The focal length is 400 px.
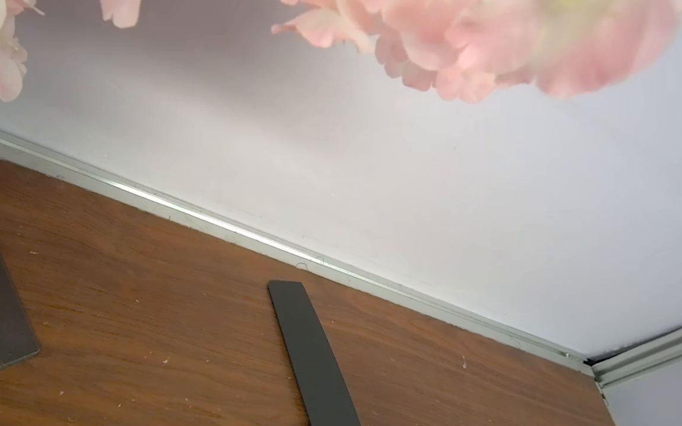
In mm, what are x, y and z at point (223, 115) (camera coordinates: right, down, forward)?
(-125, -96, 407)

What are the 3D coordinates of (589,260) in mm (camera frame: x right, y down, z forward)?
(305, 59, 575)

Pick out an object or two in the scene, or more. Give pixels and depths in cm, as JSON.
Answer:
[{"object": "knife", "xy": [312, 359], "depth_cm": 43.4}]

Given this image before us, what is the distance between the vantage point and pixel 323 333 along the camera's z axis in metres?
0.465

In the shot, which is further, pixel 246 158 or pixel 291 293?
pixel 291 293

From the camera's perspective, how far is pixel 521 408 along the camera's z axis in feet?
1.882

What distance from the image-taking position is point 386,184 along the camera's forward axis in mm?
480

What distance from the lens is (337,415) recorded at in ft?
1.339

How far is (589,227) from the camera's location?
0.537m

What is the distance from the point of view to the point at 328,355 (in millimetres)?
448

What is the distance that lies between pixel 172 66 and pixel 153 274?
200 mm

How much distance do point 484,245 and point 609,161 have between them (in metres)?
0.148

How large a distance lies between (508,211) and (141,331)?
1.402 ft

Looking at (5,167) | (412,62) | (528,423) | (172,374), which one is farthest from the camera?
(528,423)

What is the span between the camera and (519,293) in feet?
2.026

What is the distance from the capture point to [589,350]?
72.2 cm

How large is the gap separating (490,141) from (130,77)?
372 millimetres

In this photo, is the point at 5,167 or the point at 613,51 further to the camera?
the point at 5,167
